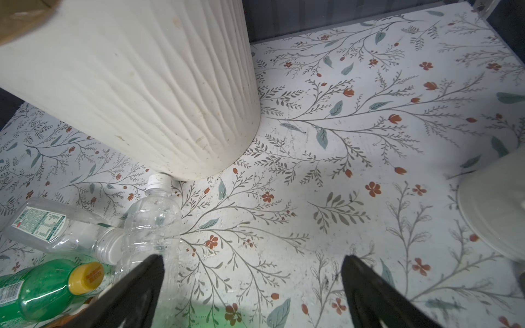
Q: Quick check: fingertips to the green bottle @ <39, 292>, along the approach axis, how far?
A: 6.3 centimeters forward.
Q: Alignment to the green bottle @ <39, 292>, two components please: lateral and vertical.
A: The move is 23.9 centimeters to the left and 13.1 centimeters down.
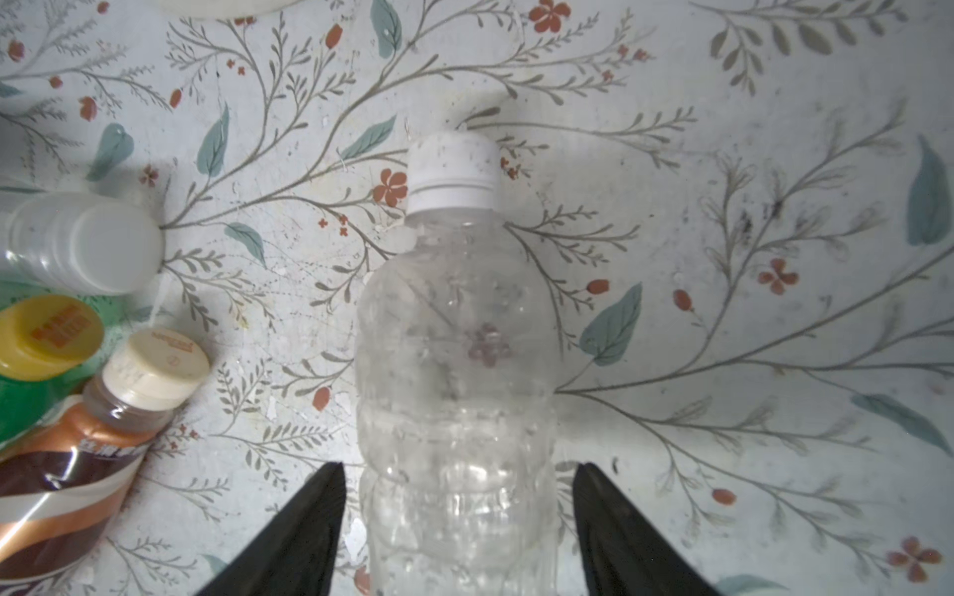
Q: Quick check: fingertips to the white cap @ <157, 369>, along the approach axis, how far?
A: 4.5 centimeters forward.
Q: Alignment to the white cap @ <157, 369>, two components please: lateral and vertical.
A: The move is 11.8 centimeters to the left and 0.1 centimeters up.
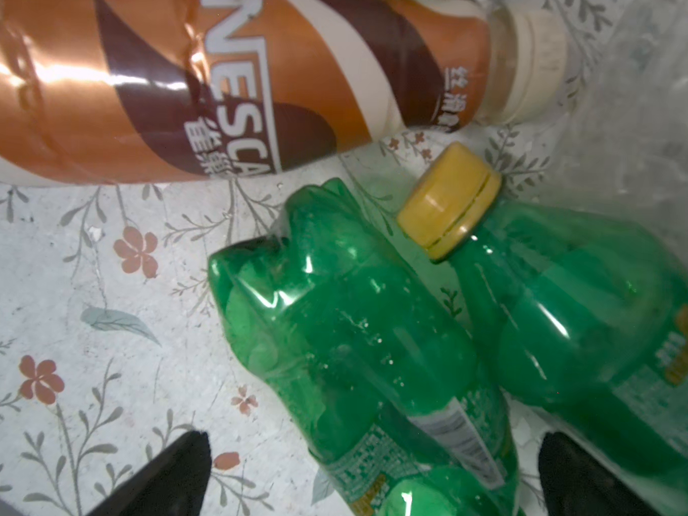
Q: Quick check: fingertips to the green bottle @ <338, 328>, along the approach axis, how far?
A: 1.2 centimeters forward.
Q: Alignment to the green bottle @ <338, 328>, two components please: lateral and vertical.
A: The move is 0.9 centimeters to the left and 3.1 centimeters up.
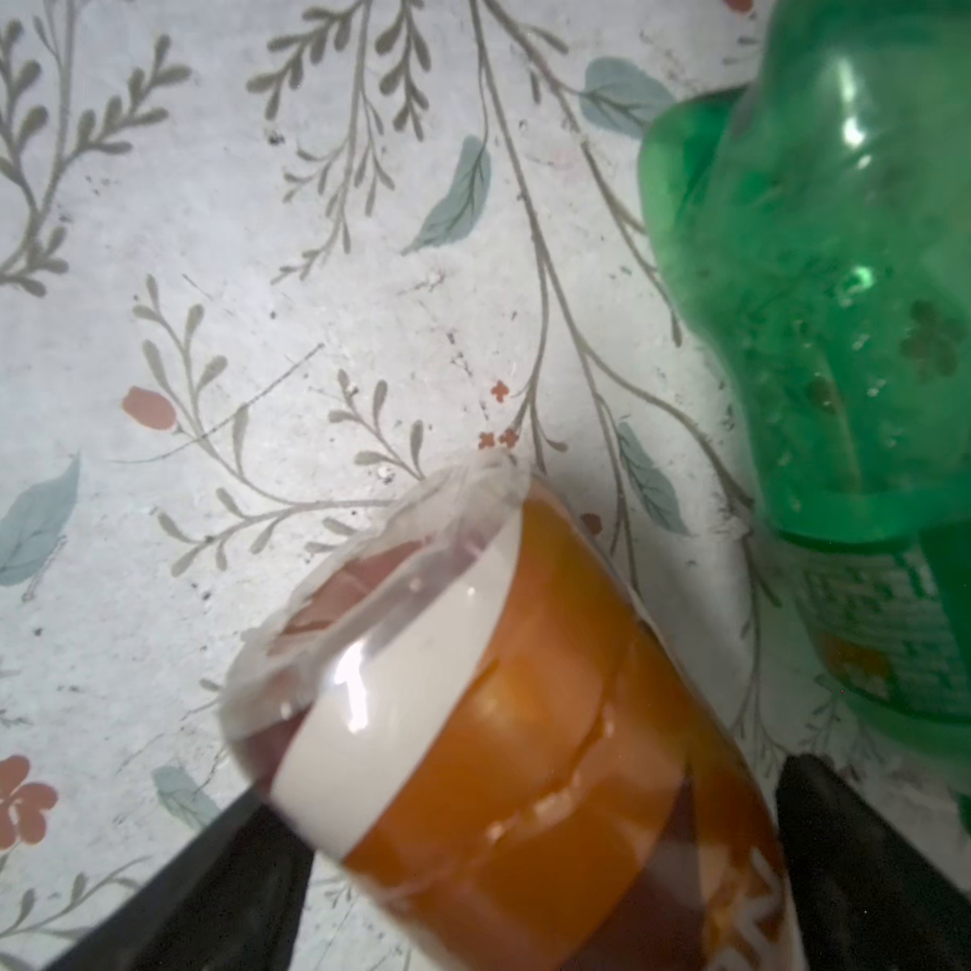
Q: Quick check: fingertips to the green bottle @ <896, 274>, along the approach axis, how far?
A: 0.9 centimeters forward.
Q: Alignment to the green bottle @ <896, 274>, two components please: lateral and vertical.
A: The move is 4.4 centimeters to the right and 7.8 centimeters up.
